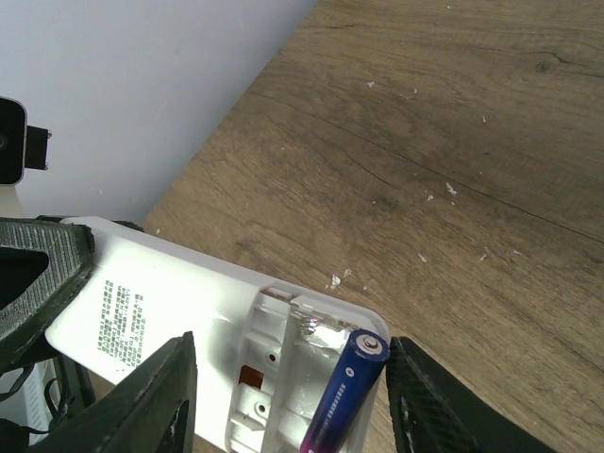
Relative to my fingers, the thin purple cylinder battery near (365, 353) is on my right.
